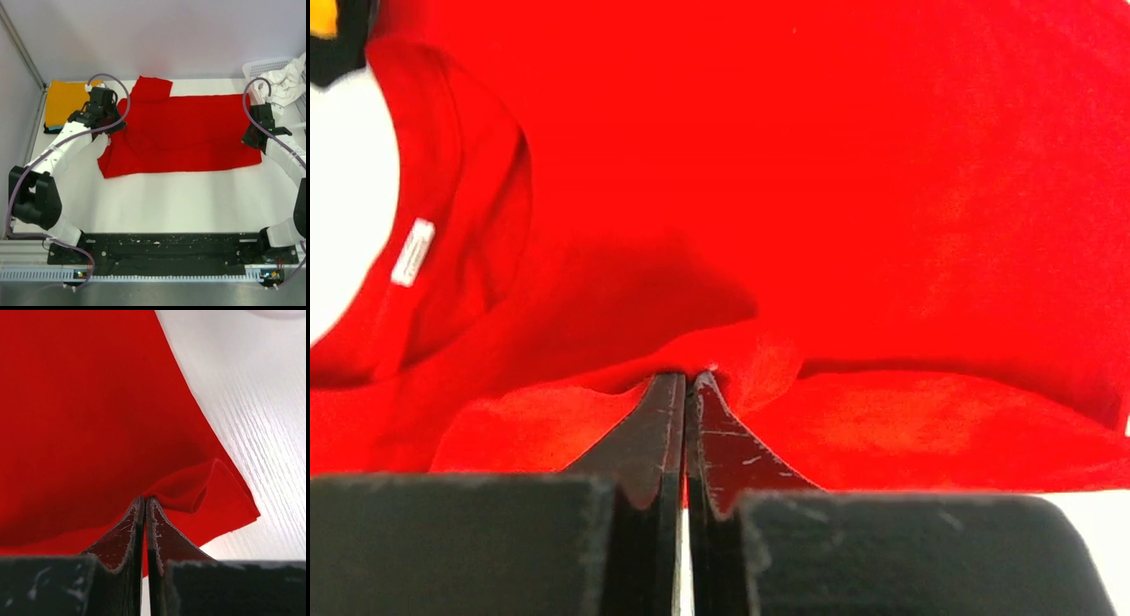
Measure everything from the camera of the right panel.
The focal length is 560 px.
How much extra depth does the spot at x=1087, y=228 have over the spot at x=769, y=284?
approximately 11.4 centimeters
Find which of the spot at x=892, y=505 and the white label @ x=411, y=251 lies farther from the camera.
the white label @ x=411, y=251
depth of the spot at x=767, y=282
approximately 32.5 centimeters
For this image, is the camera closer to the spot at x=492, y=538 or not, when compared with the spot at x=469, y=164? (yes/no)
yes
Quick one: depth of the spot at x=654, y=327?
approximately 30.0 centimeters
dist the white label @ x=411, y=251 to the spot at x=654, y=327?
approximately 12.5 centimeters
